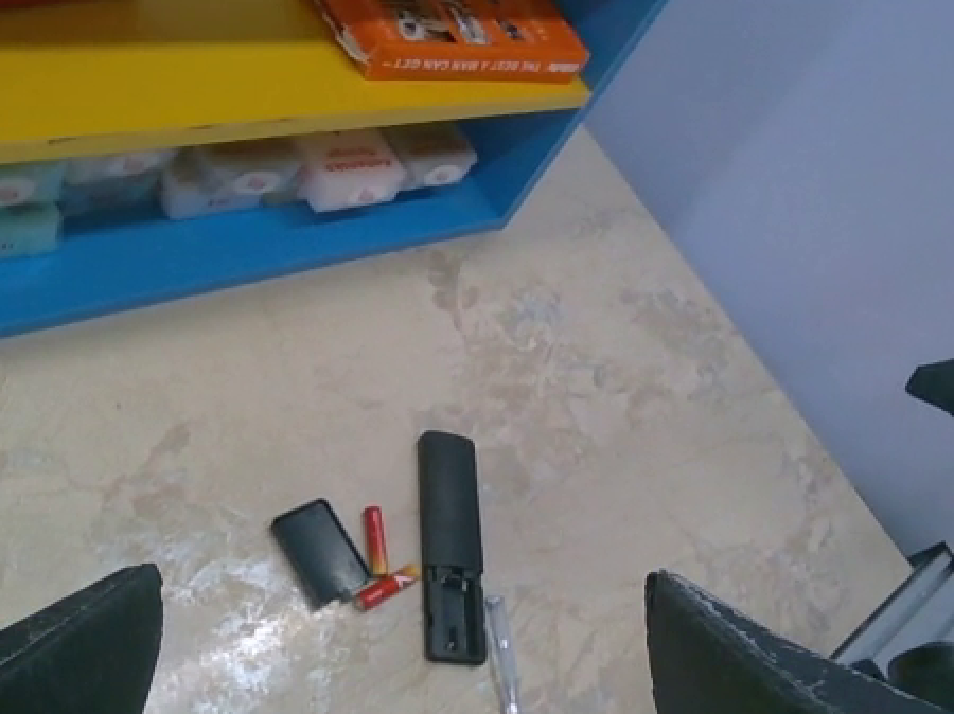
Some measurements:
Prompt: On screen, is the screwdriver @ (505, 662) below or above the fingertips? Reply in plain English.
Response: In the picture, the screwdriver @ (505, 662) is below the fingertips.

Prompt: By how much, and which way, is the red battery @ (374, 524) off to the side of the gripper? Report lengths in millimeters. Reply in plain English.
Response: The off-center distance of the red battery @ (374, 524) from the gripper centerline is 33mm left.

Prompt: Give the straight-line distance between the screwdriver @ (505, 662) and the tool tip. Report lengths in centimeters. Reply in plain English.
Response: The separation between the fingertips and the screwdriver @ (505, 662) measures 36.2cm.

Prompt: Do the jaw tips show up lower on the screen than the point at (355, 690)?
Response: No.

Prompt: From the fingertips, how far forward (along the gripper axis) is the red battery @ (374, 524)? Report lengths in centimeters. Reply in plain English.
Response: Along where the gripper points, the separation between its tips and the red battery @ (374, 524) is 21.5cm.

